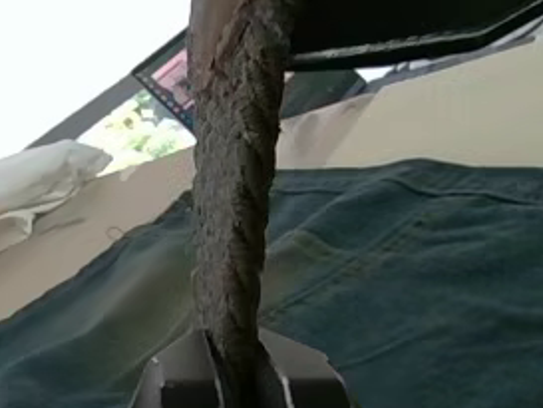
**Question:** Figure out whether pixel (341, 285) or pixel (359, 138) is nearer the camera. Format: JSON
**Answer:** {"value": "pixel (341, 285)"}

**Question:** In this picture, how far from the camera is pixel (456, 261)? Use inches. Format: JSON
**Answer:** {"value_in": 12.4}

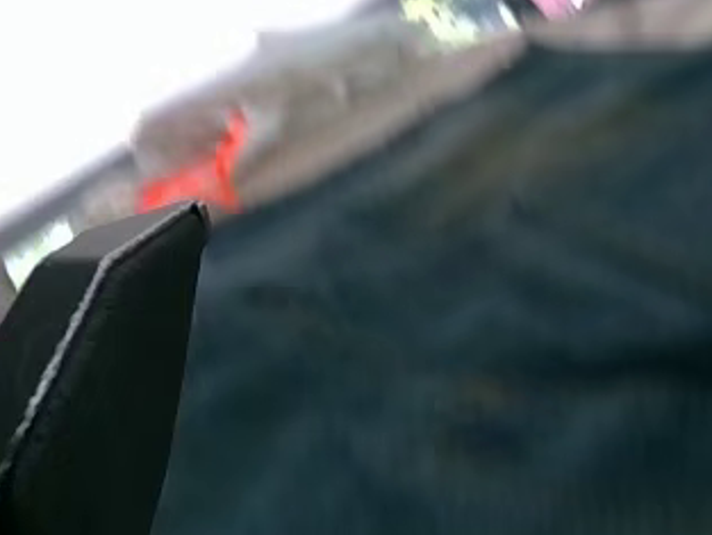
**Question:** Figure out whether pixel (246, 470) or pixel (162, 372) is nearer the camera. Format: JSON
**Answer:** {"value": "pixel (162, 372)"}

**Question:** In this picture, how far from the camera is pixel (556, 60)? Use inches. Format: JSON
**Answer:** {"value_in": 20.0}

